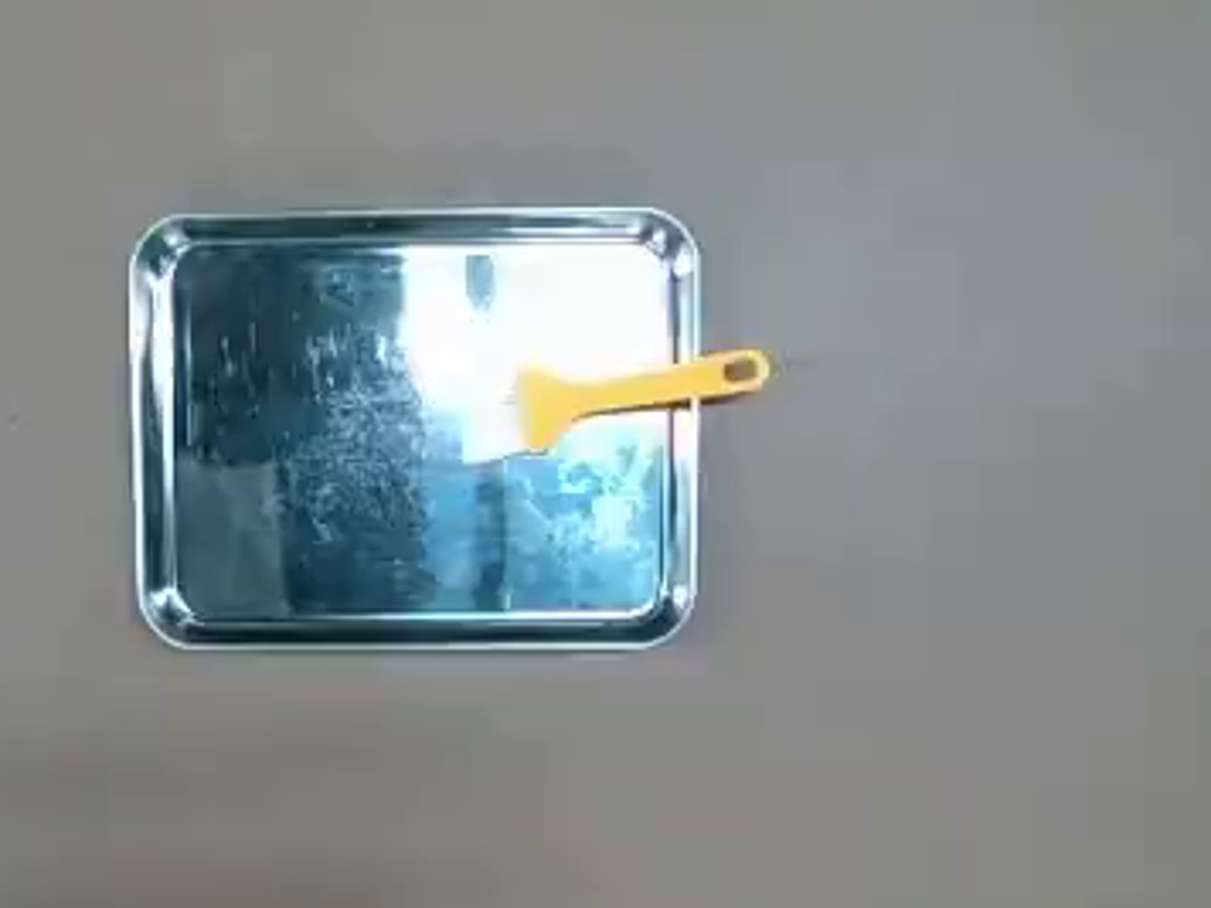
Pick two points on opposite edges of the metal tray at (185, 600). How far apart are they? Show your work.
Real size: about 20.5 cm
Edge pixels: (413, 212), (413, 644)
Size in the image = 644 - 212 = 432 px
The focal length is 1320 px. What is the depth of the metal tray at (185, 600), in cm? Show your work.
Depth = focal length * real size / size in the image = 1320 * 20.5 / 432 = 62.6 cm
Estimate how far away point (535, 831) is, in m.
0.656
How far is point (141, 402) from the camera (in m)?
0.626
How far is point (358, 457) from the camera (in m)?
0.639
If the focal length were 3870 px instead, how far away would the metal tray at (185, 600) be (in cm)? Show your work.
Depth = focal length * real size / size in the image = 3870 * 20.5 / 432 = 183.6 cm
